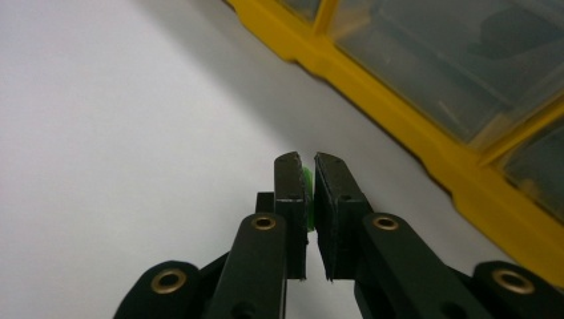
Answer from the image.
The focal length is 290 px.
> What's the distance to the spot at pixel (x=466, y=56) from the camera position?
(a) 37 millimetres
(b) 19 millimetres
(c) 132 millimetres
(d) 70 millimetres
(c) 132 millimetres
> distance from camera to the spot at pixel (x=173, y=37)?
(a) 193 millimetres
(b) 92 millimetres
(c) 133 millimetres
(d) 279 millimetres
(a) 193 millimetres
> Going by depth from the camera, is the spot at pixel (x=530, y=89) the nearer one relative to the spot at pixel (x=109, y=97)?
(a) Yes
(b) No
(a) Yes
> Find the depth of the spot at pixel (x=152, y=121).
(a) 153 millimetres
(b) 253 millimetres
(a) 153 millimetres
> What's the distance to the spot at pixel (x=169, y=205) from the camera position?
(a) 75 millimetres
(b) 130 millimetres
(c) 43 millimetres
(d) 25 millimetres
(b) 130 millimetres
